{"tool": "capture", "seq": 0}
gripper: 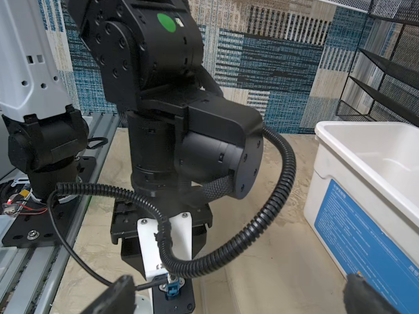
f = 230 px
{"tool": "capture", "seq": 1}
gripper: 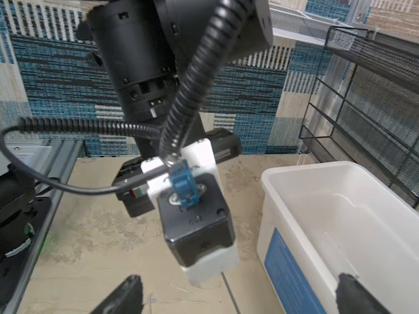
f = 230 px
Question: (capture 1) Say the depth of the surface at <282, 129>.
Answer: approx. 80.8 cm

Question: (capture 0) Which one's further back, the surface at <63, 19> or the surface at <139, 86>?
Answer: the surface at <63, 19>

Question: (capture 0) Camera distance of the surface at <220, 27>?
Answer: approx. 61.8 cm

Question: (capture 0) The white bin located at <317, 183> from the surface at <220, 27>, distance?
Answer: approx. 46.1 cm

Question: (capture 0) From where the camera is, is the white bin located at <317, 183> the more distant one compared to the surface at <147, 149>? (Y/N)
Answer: Y

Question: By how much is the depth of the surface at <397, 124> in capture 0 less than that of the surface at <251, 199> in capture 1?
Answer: 18.7 cm

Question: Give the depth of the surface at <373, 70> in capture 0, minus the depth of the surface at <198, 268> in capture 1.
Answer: 53.7 cm

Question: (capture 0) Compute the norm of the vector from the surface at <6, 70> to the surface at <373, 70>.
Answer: approx. 83.0 cm

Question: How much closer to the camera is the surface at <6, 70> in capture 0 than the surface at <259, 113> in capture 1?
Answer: 45.8 cm

